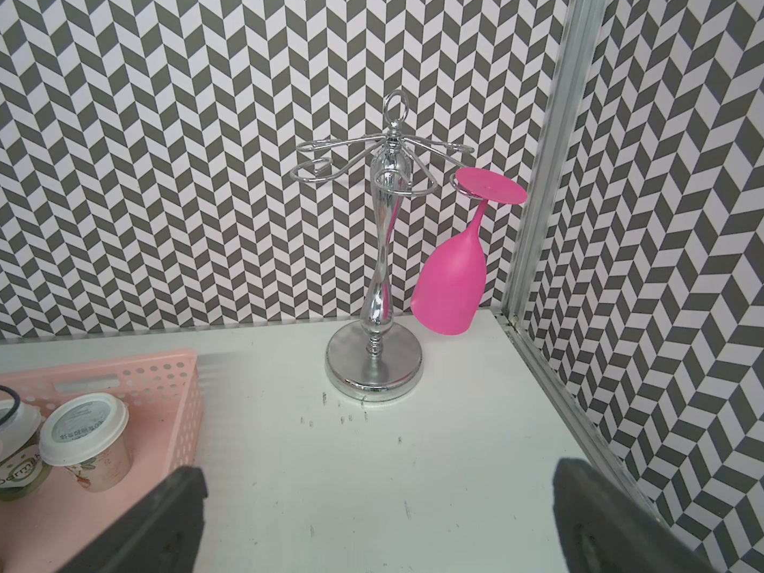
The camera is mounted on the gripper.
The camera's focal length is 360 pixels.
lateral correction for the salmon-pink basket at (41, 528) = left 12.2 inches
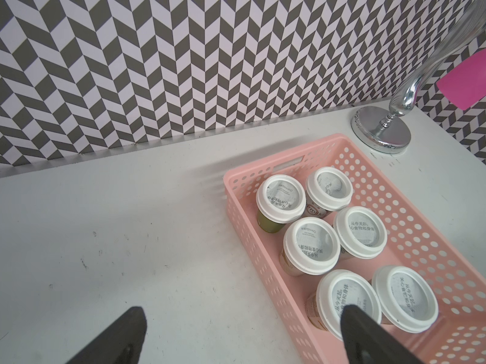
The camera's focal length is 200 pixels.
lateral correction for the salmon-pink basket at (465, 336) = right 12.4 inches
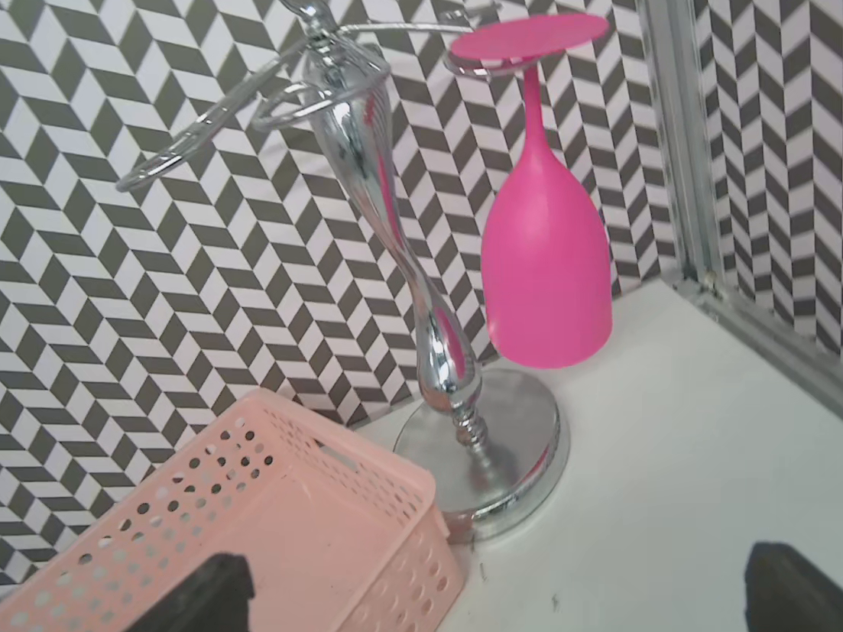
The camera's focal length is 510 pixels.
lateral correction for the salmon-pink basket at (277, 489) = left 6.8 inches
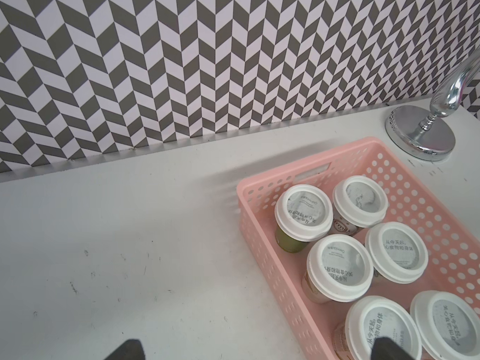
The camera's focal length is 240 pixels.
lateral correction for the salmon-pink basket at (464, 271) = right 11.6 inches
